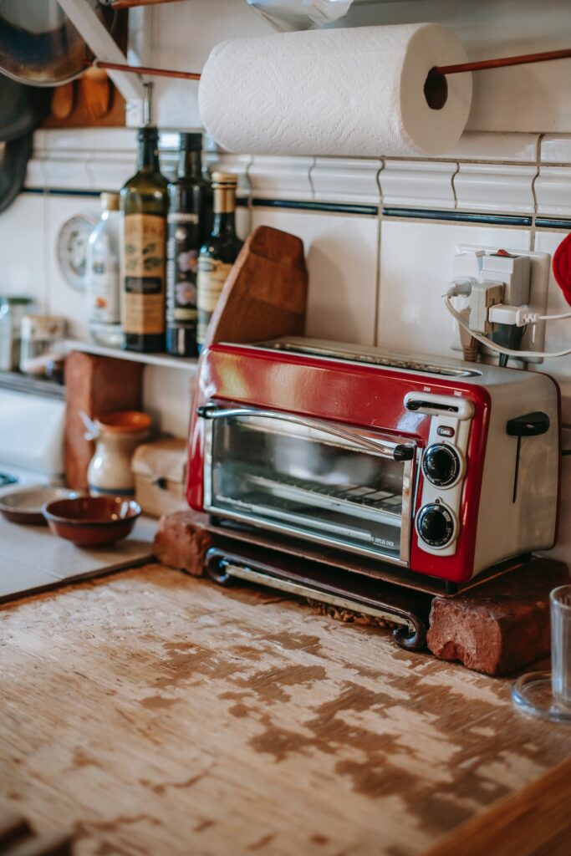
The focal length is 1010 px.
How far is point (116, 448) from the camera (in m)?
1.854
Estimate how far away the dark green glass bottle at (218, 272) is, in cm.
165.0
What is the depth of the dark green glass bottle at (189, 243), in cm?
171.2
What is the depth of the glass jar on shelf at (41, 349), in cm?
207.4
